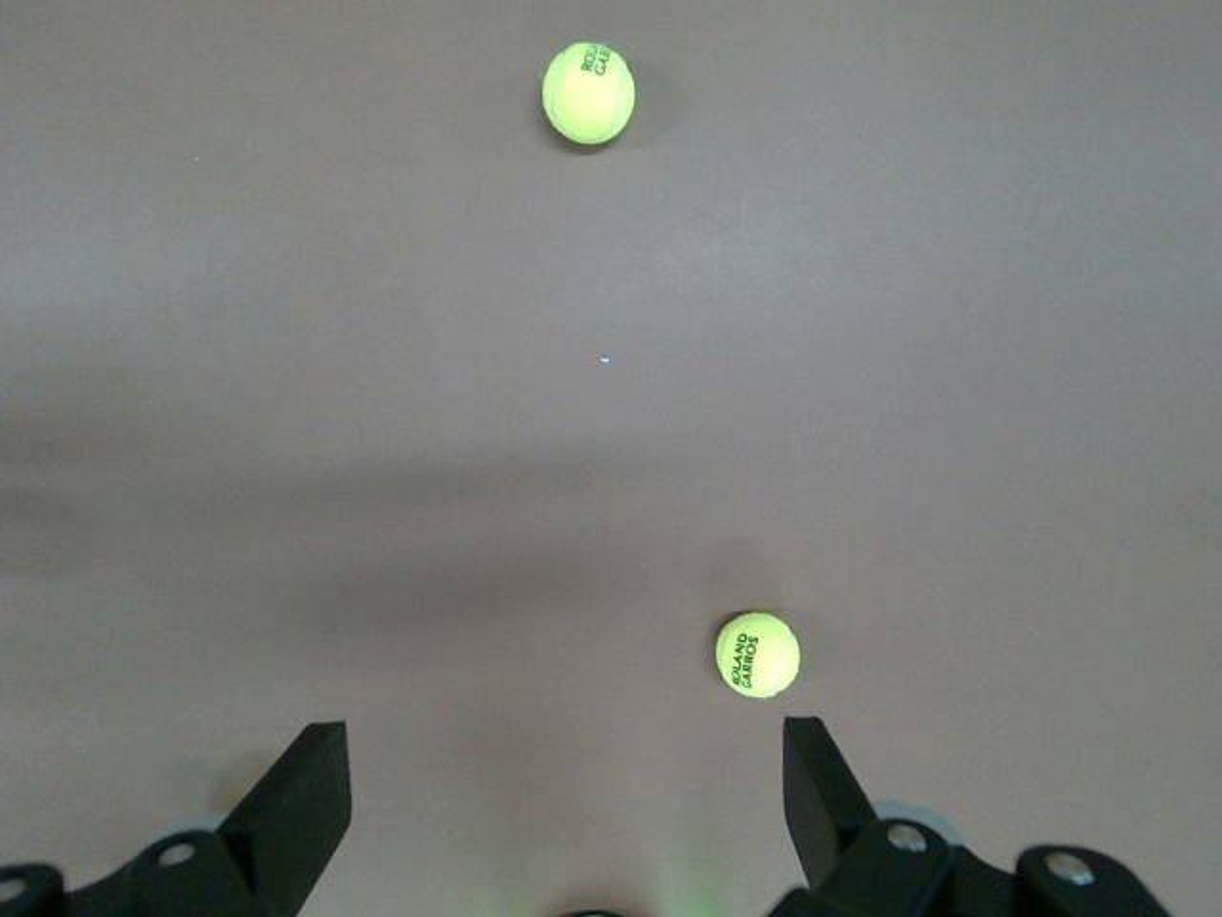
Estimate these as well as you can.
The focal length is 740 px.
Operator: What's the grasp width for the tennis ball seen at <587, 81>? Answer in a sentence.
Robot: A grasp on the tennis ball seen at <587, 81> requires a jaw opening of about 6.7 cm.
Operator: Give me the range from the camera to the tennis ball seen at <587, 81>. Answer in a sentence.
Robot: The estimated depth of the tennis ball seen at <587, 81> from the camera is 52.3 cm.
